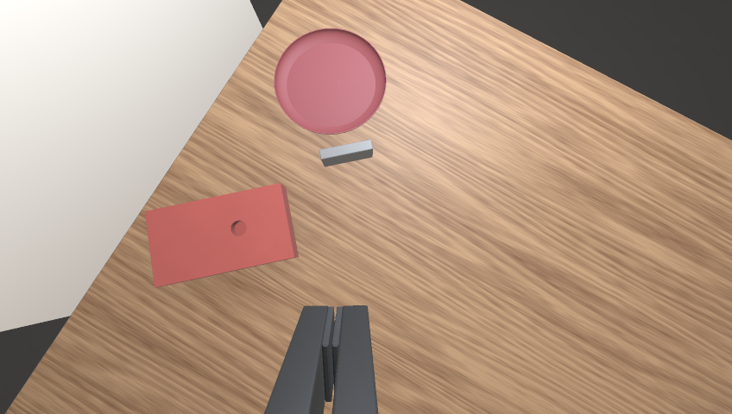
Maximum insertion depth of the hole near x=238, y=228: 1.2 cm
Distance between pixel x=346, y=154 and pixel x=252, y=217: 15.0 cm
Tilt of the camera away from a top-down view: 7°
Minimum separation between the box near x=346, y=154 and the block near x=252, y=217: 6.3 cm
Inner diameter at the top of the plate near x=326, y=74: 16.1 cm
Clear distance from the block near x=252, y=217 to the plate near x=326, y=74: 8.6 cm
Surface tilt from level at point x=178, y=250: 0°
